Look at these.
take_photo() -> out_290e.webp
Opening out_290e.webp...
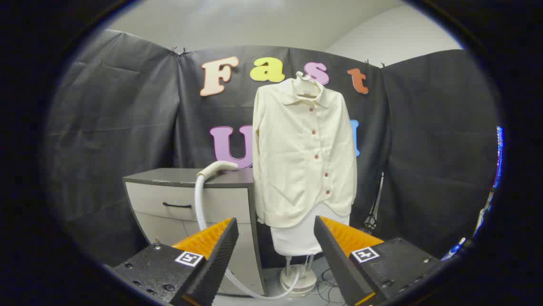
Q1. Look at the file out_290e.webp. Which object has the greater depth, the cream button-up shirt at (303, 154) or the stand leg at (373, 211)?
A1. The stand leg.

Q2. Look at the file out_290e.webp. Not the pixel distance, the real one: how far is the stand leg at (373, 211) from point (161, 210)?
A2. Approx. 63.3 inches.

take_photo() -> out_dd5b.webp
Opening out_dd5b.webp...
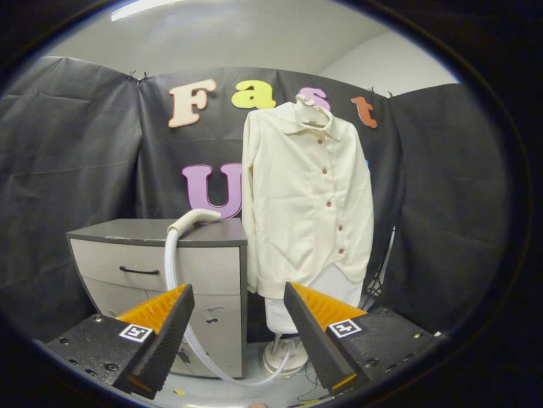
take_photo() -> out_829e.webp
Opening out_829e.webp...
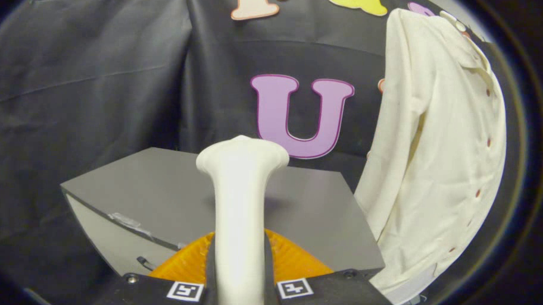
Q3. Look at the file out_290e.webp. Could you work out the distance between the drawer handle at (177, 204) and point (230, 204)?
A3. Approx. 7.5 inches.

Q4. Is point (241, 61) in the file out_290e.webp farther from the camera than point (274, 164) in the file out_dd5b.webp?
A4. Yep.

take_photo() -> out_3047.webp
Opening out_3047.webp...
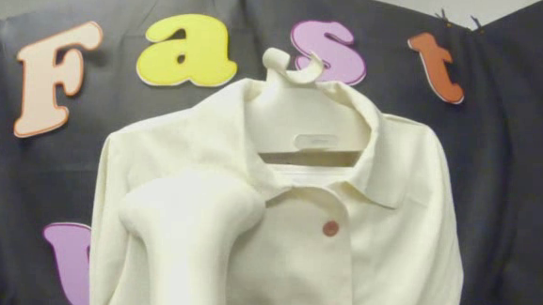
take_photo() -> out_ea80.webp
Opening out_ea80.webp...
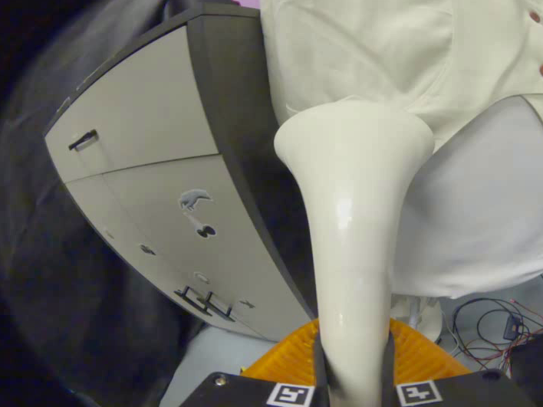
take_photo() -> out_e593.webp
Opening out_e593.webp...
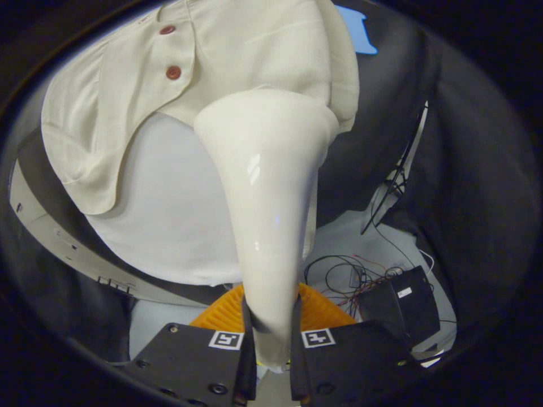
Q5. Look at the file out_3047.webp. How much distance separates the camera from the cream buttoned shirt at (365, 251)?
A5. Approx. 10.4 inches.

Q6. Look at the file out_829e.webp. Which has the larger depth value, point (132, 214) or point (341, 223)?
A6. Point (341, 223).

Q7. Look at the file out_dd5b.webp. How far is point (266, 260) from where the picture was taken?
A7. Approx. 17.9 inches.

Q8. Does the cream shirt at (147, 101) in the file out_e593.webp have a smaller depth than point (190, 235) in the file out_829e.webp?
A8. Yep.

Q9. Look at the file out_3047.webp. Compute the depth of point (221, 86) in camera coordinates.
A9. Approx. 26.7 inches.

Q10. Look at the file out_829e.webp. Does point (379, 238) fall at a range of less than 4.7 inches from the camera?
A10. Nope.

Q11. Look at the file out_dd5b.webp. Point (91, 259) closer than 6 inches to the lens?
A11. Nope.

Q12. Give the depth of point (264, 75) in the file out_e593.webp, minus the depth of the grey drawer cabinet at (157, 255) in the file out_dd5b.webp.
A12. -9.0 inches.

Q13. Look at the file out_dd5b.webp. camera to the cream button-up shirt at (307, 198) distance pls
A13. Approx. 19.2 inches.

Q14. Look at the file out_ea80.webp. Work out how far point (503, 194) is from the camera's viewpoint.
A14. Approx. 6.6 inches.

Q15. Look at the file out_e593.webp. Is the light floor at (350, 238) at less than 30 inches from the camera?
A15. Nope.

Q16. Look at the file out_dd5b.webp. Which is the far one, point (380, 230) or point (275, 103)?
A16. Point (380, 230).

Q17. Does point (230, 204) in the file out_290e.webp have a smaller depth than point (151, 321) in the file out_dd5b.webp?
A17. Nope.

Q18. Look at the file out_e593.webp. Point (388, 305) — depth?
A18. Approx. 18.4 inches.

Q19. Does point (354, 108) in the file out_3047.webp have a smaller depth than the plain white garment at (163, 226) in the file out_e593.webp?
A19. Nope.

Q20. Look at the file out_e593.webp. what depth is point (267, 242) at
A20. Approx. 4.0 inches.

